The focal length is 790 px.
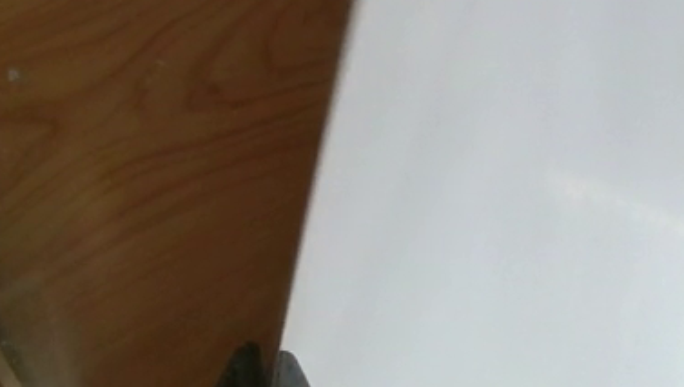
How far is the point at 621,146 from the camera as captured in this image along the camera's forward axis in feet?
0.88

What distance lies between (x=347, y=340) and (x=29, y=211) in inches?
4.40

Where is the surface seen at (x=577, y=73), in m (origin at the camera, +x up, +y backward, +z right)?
(0.035, -0.244, 0.069)

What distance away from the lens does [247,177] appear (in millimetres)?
200

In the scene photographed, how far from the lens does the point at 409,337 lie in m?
0.26

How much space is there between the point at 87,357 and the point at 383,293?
0.09 meters

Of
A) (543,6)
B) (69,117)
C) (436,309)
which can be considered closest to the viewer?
(69,117)

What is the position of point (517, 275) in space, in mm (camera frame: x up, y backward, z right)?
(-28, -274, 60)

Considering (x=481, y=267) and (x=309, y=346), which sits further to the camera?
(x=481, y=267)

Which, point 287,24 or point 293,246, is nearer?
point 287,24

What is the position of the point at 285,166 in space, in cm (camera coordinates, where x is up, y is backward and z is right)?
(0.7, -20.5, -1.5)

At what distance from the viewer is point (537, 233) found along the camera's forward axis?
0.27 metres

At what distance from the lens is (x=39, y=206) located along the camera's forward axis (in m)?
0.17

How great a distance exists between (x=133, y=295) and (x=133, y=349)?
0.69 inches

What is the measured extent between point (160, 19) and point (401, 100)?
0.235 feet

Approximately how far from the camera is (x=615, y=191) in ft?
0.91

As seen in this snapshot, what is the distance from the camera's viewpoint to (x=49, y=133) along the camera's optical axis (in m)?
0.17

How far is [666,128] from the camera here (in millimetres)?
275

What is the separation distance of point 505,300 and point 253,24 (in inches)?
5.64

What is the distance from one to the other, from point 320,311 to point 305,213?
0.04 meters

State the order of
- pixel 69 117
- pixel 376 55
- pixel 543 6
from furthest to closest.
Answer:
pixel 543 6 → pixel 376 55 → pixel 69 117

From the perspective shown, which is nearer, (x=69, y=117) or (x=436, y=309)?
(x=69, y=117)

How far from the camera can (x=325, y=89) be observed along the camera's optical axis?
0.20 m
